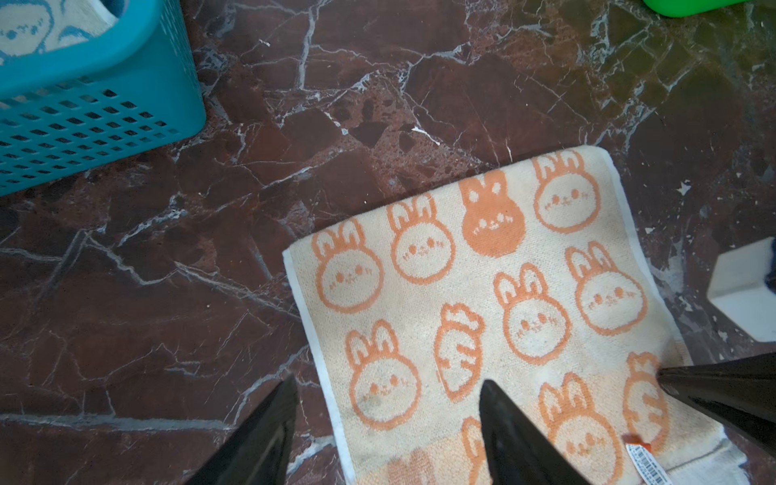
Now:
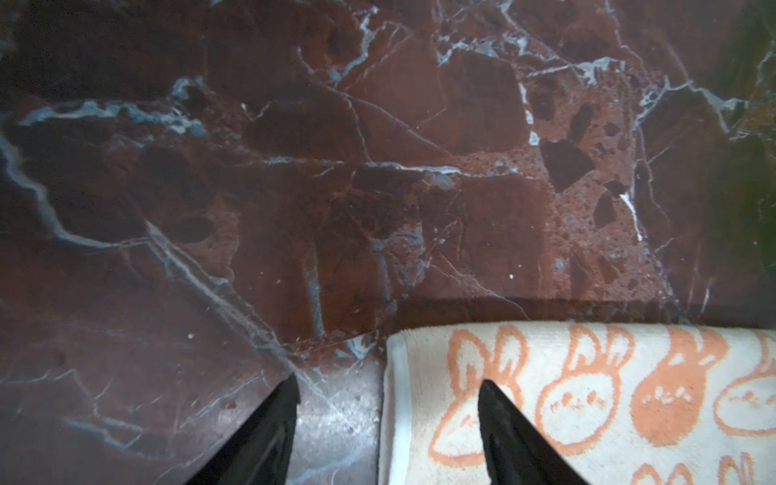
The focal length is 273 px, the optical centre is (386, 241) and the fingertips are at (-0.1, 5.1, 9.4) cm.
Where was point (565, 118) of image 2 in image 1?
[357, 113]
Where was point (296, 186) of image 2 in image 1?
[234, 214]
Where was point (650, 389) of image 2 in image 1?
[474, 223]
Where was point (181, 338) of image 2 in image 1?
[204, 308]
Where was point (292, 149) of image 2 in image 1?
[226, 200]
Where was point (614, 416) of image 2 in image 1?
[456, 249]
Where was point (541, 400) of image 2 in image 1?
[394, 255]
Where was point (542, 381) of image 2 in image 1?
[385, 242]
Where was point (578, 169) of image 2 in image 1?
[378, 131]
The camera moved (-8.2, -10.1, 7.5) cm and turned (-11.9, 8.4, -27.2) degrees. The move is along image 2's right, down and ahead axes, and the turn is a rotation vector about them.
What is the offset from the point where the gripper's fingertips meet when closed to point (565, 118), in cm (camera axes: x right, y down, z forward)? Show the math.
Match in image 1: (357, 113)
Lens distortion: small
With the camera's turn undone = (357, 113) rotated by (11.9, -8.4, 27.2) degrees = (397, 26)
Disparity in x = 397 - 565 = -168 px
Pixels from centre = 397 - 386 = 11 px
Depth = (focal length * move right - pixels from centre * move ahead) / disparity = (273 * (-8.2) - 11 * 7.5) / (-168) = (-2238.6 - 82.5) / (-168) = -2321.1 / (-168) = 13.8 cm
Right of the camera ≈ 9.0 cm
Down from the camera ≈ -5.8 cm
Offset = (right, down, depth) - fingertips = (9.0, -5.8, 13.8) - (-0.1, 5.1, 9.4) = (9.1, -10.9, 4.4) cm
If I closed now, would that point be between the fingertips? no
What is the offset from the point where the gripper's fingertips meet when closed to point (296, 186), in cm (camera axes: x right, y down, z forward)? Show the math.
Match in image 1: (234, 214)
Lens distortion: small
With the camera's turn undone = (234, 214) rotated by (11.9, -8.4, 27.2) degrees = (214, 60)
Disparity in y = 60 - 186 = -126 px
Pixels from centre = 60 - 241 = -181 px
Depth = (focal length * move down - pixels from centre * move ahead) / disparity = (273 * (-10.1) - (-181) * 7.5) / (-126) = (-2757.3 - (-1357.5)) / (-126) = -1399.8 / (-126) = 11.1 cm
Right of the camera = (x - centre x) * depth / focal length = (296 - 386) * 11.1 / 273 = -3.7 cm
Down from the camera = (y - centre y) * depth / focal length = (186 - 241) * 11.1 / 273 = -2.2 cm
Offset = (right, down, depth) - fingertips = (-3.7, -2.2, 11.1) - (-0.1, 5.1, 9.4) = (-3.6, -7.3, 1.7) cm
If I closed now, would that point be between the fingertips? no
